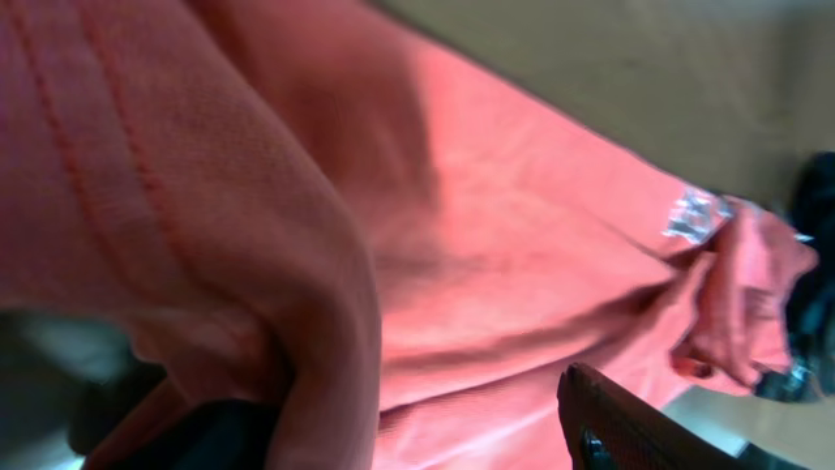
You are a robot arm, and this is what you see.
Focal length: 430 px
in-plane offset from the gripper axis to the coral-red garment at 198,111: Left 38mm, then up 59mm.
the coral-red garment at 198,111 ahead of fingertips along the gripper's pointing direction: 5mm.
